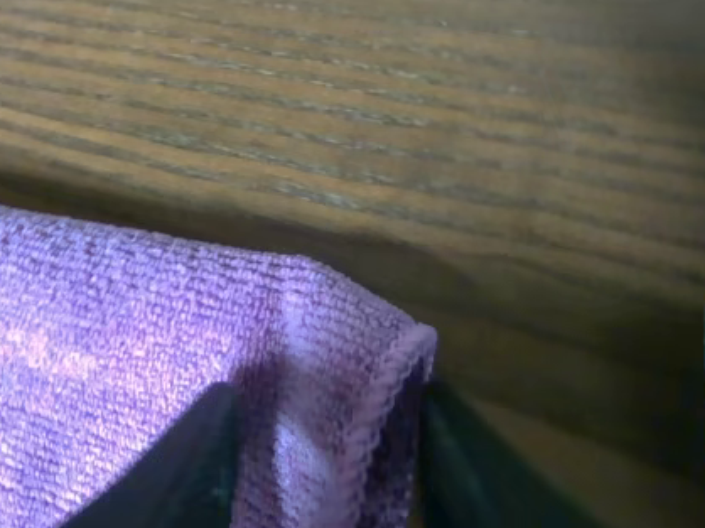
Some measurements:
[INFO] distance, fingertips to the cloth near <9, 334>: 6.0 cm
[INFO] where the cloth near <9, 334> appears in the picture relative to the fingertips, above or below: above
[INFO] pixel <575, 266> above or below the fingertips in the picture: above
